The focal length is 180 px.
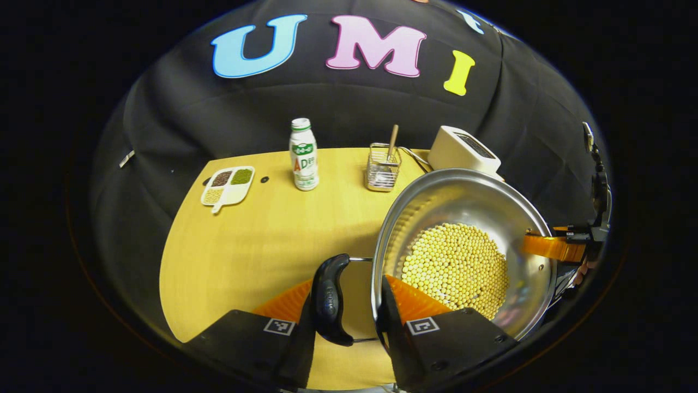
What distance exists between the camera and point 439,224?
0.719 feet

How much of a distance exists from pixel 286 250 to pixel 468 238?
1.084 ft

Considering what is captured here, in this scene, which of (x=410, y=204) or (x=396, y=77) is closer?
(x=410, y=204)

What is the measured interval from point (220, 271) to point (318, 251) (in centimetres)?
22.9

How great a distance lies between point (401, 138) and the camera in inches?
27.97

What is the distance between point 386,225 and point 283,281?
0.258m

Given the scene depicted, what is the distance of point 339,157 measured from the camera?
58.7 cm

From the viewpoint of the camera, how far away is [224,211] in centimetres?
38.0

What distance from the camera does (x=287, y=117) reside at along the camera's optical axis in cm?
53.7

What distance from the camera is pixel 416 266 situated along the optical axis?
180mm

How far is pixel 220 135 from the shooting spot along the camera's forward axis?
1.606ft

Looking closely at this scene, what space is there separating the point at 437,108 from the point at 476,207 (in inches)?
25.34

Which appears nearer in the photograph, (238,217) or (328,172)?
(238,217)

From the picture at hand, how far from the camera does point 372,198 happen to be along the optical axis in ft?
1.465

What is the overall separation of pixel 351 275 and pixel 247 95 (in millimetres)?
672

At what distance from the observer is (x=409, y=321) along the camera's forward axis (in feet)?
0.206

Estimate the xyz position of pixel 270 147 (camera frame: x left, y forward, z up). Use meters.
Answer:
(0.309, 0.611, 0.235)

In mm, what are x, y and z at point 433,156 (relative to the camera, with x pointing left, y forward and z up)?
(-300, 547, 171)

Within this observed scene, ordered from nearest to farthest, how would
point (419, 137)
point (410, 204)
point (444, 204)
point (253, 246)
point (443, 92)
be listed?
point (410, 204) → point (444, 204) → point (253, 246) → point (443, 92) → point (419, 137)

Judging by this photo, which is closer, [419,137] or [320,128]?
[320,128]

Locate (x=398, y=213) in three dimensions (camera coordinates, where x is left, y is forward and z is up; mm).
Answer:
(-46, 154, -14)

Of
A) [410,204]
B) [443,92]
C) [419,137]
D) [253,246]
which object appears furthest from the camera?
[419,137]

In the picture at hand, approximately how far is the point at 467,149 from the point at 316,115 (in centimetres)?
51.1
